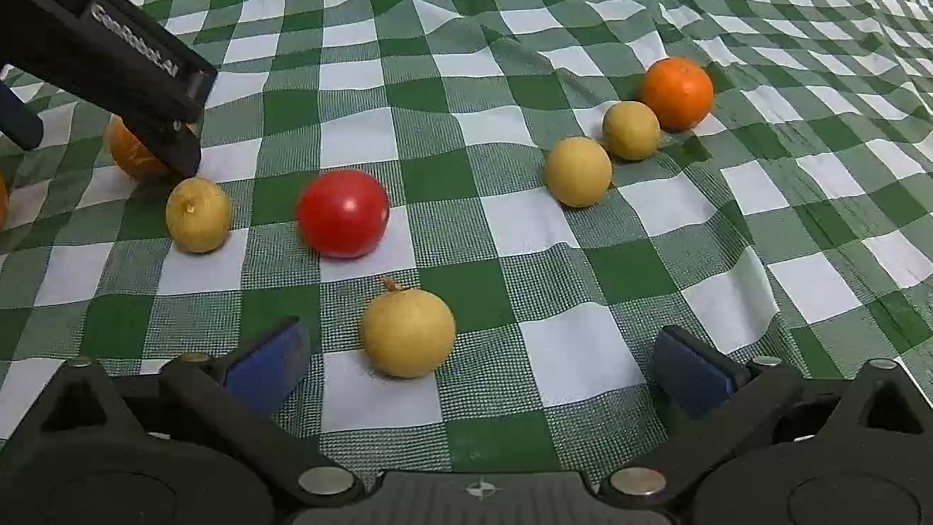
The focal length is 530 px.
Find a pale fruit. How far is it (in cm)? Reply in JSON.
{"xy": [407, 331], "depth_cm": 13.5}
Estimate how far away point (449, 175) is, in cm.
20.7
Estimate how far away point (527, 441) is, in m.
0.127
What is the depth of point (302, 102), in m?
0.241
